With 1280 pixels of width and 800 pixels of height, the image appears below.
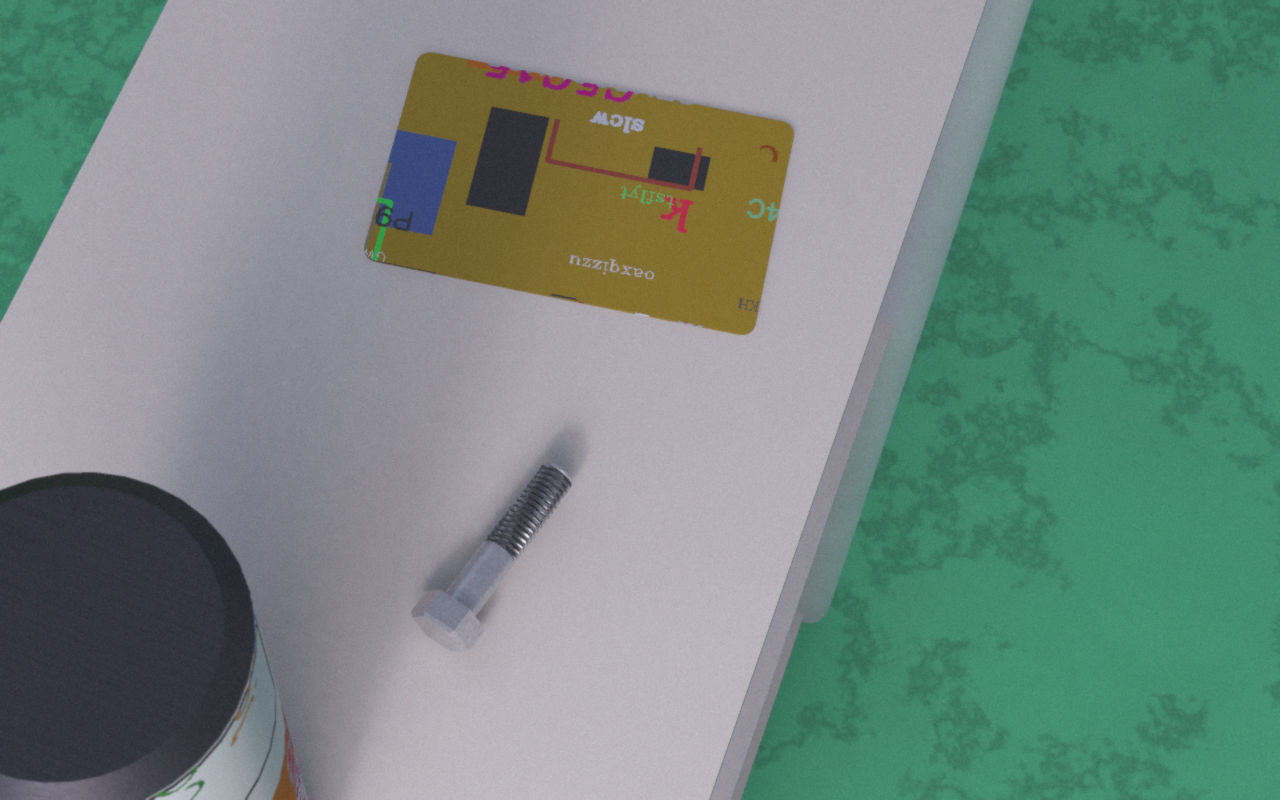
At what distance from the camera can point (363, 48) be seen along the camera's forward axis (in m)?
0.557

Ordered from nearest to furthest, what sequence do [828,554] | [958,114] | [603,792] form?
[603,792] → [958,114] → [828,554]

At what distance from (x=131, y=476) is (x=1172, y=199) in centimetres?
83.4

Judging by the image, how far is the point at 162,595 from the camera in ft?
1.179

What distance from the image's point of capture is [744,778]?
3.615ft

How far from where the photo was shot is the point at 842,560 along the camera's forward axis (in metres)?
1.081

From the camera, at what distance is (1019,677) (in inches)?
44.83

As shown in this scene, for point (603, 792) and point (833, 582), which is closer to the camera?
point (603, 792)

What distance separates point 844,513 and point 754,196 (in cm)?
49.1

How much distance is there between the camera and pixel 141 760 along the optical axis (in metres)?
0.349

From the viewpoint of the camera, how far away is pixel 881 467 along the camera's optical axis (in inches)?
46.44

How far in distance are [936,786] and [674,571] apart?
0.635 meters

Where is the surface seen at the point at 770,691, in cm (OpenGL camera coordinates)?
(5.9, -13.1, -111.9)

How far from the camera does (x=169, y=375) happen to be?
20.52 inches

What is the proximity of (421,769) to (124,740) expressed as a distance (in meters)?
0.143

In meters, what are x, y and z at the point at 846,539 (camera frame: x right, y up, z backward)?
(0.088, -0.059, -1.054)

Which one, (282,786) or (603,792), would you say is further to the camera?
(603,792)
